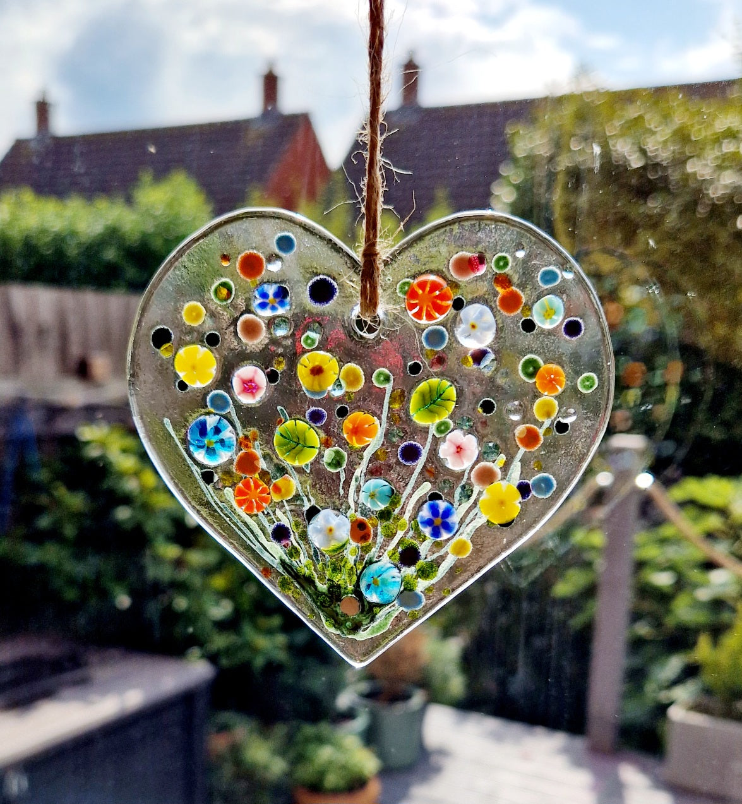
Out of the spot at [129, 587] and the fence post, which is closer in? Answer in a sentence.
When the spot at [129, 587] and the fence post are compared by distance to the camera, the closer is the fence post.
Give an estimate of the distance between the fence post seen at [613, 592] and the potted plant seen at [405, 693]. A rough figure will do. Answer in a sentence.
In the real scene, the fence post seen at [613, 592] and the potted plant seen at [405, 693] are separated by 1.0m, point to point.
Find the depth of the potted plant seen at [405, 693]. A rough figure will do. Answer in a sentence.
The camera depth at the potted plant seen at [405, 693] is 4.5m.
What's the depth to the spot at [560, 227]? A rough figure will do. Answer in a sentence.
The range from the camera to the spot at [560, 227] is 3.6m.
